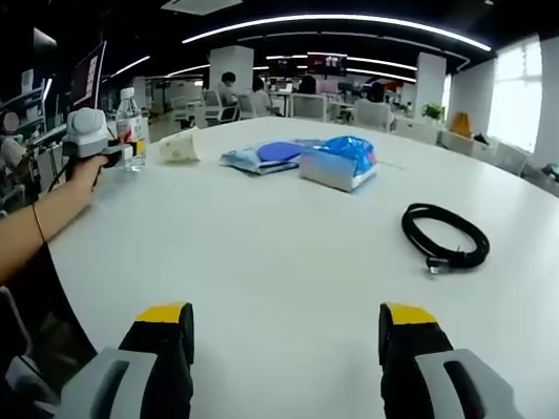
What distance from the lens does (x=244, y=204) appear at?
0.294 metres

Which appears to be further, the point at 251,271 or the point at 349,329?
the point at 251,271

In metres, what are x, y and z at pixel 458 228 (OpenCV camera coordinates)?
(0.264, 0.028, 0.251)

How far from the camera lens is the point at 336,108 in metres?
3.457

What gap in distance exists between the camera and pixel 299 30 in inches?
159.44

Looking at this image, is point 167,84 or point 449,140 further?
point 167,84

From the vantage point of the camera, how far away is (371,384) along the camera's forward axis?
9.8 centimetres

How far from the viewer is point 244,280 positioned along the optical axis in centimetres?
17.8

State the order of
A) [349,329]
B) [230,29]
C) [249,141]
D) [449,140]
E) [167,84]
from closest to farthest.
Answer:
[349,329] < [249,141] < [449,140] < [230,29] < [167,84]

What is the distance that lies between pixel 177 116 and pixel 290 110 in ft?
9.338

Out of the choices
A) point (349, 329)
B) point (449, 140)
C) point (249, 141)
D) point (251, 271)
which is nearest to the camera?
point (349, 329)

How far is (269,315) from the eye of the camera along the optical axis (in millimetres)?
149

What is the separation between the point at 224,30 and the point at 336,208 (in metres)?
5.784

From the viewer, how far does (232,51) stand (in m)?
4.642

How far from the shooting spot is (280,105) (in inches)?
152.75

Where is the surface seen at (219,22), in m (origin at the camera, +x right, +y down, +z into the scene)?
(-1.382, -4.277, 3.623)

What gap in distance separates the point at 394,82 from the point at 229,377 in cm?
610.9

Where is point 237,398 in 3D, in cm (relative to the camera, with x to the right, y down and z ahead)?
(-2.4, 10.9, 9.2)

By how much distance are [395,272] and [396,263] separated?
0.049 ft

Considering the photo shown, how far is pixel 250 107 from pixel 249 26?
2585mm

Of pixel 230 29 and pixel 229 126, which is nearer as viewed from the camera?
pixel 229 126

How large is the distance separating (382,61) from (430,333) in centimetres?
621.2

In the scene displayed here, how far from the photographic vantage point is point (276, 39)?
15.118 feet
